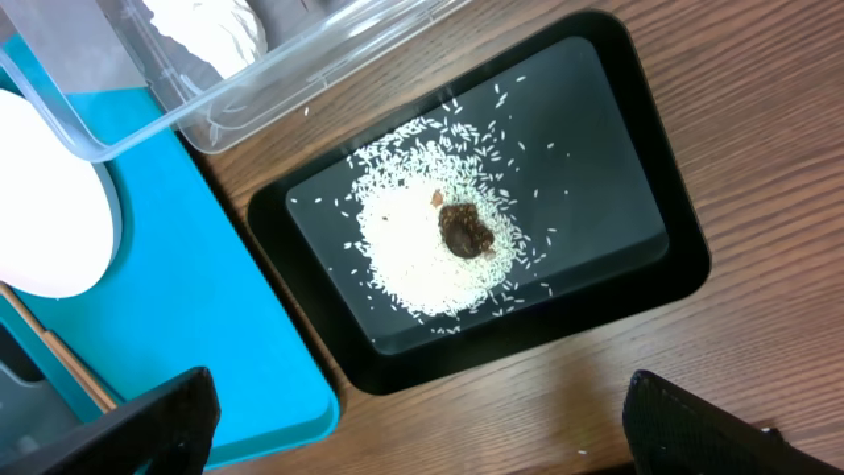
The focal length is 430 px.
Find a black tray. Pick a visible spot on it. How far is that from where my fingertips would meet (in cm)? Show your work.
Where the fingertips would meet: at (417, 393), depth ≈ 9.5 cm
Black tray: at (625, 264), depth ≈ 30.9 cm
Forward = object depth − fingertip depth = 30.9 − 9.5 = 21.4 cm
Right of the fingertips ≈ 15.0 cm
Down from the fingertips ≈ -1.4 cm
Distance = √(forward² + right² + down²) = √(21.4² + 15.0² + (-1.4)²) = 26.2 cm
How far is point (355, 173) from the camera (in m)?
0.320
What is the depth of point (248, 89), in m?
0.306
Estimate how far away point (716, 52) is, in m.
0.255
